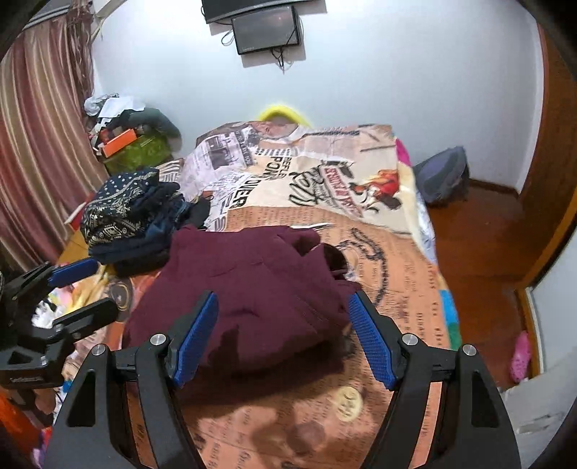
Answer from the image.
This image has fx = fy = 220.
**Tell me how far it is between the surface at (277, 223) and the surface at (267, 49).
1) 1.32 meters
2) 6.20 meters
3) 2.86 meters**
1) 1.32 meters

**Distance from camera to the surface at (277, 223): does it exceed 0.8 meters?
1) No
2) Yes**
1) No

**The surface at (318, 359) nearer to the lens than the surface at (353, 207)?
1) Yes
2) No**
1) Yes

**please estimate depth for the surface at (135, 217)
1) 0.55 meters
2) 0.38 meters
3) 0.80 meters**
2) 0.38 meters

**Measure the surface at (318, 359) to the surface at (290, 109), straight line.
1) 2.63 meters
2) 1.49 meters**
2) 1.49 meters

